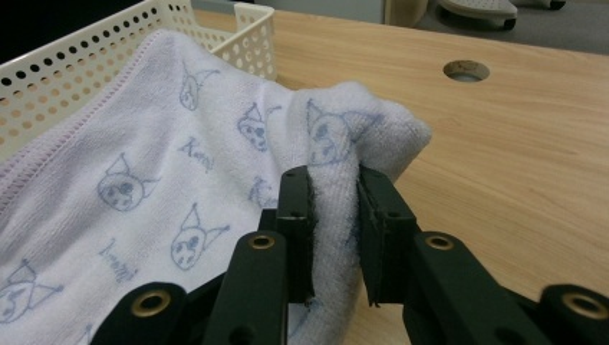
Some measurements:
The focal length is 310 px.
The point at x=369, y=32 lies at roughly 46 centimeters from the camera.
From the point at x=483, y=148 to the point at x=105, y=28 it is 45 centimeters.
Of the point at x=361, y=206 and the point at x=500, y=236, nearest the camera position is the point at x=361, y=206.
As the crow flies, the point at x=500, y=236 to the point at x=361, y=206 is 18 centimeters.
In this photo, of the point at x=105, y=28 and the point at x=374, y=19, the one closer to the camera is the point at x=105, y=28.
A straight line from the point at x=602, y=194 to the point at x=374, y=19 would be 137 centimeters long.
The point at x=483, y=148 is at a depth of 27 centimeters.
